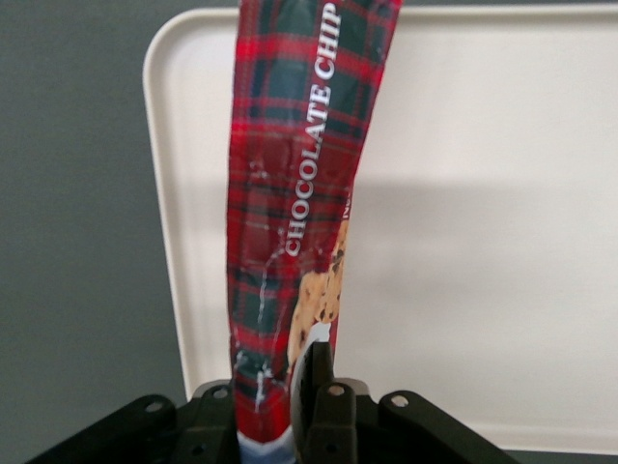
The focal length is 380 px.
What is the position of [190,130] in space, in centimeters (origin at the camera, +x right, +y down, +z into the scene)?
(-7.2, -6.3, 22.1)

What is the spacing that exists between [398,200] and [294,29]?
152 mm

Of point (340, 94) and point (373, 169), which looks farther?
point (373, 169)

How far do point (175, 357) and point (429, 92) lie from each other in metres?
0.25

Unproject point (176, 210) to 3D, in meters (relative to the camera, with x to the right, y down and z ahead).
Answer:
(-0.086, -0.017, 0.237)

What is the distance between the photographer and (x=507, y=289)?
23.9cm

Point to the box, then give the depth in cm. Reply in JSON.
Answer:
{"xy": [294, 193], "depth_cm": 9.4}

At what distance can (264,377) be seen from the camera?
9.9 centimetres

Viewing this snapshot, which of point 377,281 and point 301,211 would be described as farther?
point 377,281

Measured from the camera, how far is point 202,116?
21.8 cm

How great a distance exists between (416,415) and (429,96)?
0.544ft

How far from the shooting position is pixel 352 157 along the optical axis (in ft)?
0.33

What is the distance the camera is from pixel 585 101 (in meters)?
0.20

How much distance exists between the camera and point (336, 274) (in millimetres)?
139

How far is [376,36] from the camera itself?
93mm

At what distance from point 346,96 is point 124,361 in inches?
10.83

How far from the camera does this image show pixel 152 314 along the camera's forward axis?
266 mm

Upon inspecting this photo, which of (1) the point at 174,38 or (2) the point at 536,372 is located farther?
(2) the point at 536,372
